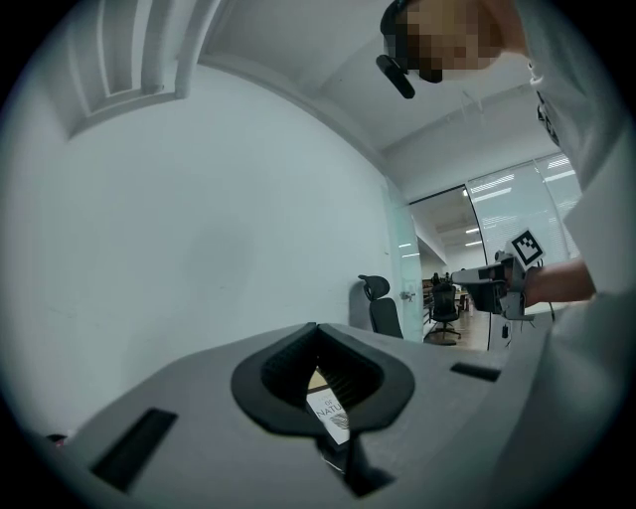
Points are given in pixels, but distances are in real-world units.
Determine the distance from the spot at pixel (224, 342) to the spot at pixel (275, 289).
Answer: 0.300 m.
Determine the distance from the spot at pixel (205, 314) to the spot at pixel (276, 142).
Answer: 0.972 m.
Determine the distance from the spot at pixel (435, 339) to the spot at pixel (351, 254).
Answer: 2.754 m.
Figure out whether the spot at pixel (269, 184) or the spot at pixel (435, 339) is nearer the camera.
Answer: The spot at pixel (269, 184).
Which is nearer to us in this shot, the spot at pixel (351, 254) or the spot at pixel (205, 314)?
Answer: The spot at pixel (205, 314).
I need to know: is the spot at pixel (224, 342) nearer the camera than the spot at pixel (275, 289) is? Yes or no?
Answer: Yes.
Estimate depth: the spot at pixel (276, 142).
Answer: 0.783 m.
